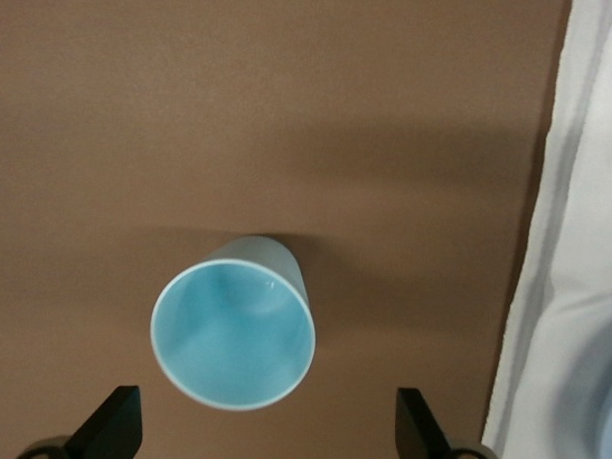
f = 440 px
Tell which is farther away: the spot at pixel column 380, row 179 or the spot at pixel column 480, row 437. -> The spot at pixel column 480, row 437
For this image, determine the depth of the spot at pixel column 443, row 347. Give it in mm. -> Around 287mm
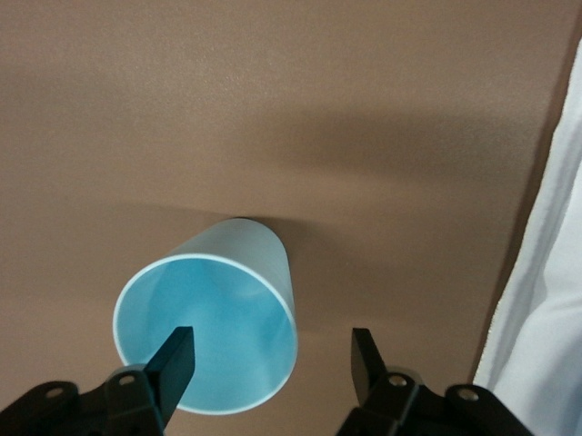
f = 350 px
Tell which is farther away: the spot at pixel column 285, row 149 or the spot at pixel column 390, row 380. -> The spot at pixel column 285, row 149
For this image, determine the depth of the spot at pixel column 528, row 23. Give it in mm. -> Around 175mm
